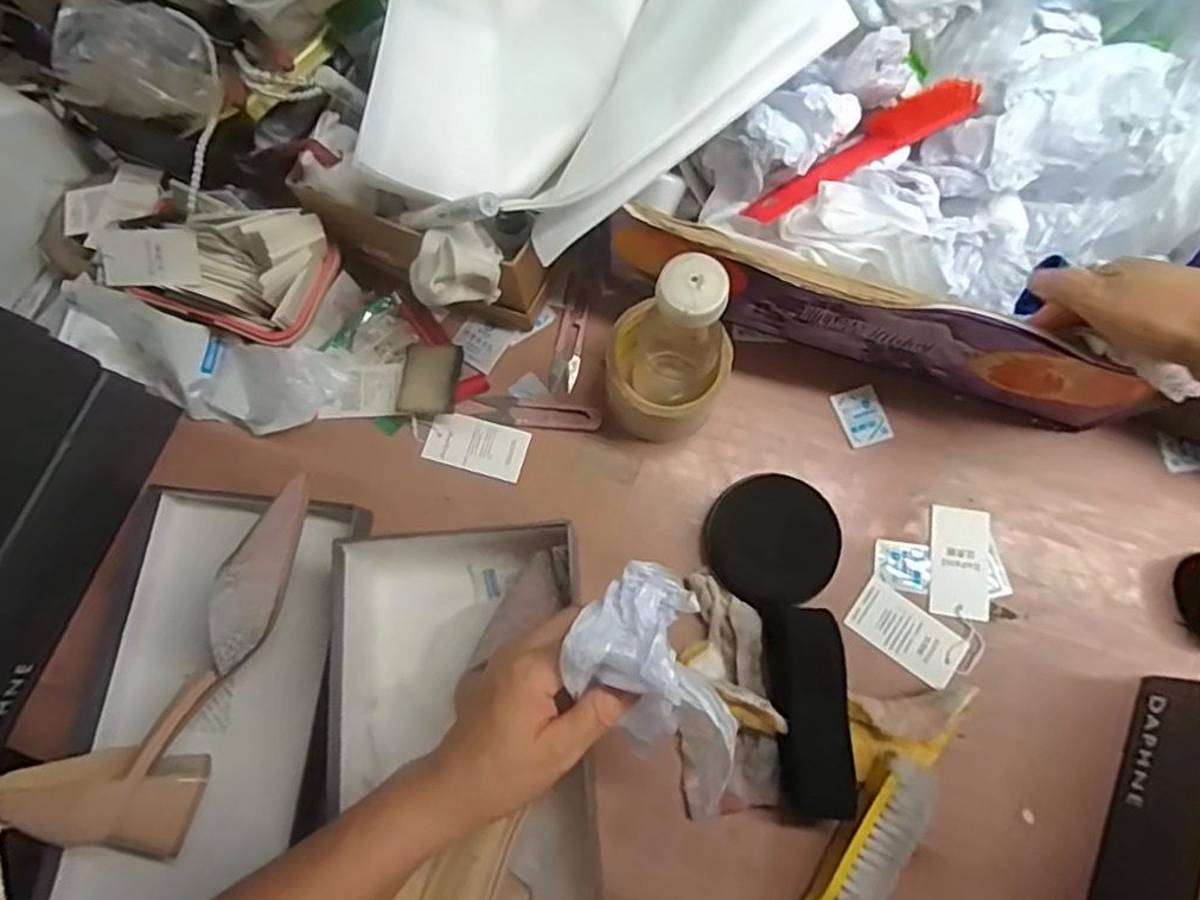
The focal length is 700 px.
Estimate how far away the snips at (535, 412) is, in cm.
55.9
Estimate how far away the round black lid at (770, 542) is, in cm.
50.8
